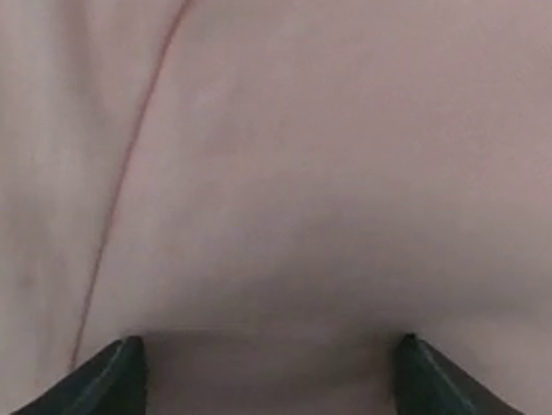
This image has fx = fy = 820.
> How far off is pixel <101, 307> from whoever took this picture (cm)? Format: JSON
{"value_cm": 15.3}
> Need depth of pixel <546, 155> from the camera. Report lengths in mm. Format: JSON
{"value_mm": 142}
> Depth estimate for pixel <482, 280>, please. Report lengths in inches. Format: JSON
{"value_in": 5.7}
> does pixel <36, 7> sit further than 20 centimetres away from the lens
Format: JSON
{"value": false}
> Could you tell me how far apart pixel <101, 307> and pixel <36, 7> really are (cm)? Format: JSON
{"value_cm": 5.5}
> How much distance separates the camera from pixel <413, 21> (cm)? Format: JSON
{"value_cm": 14.2}
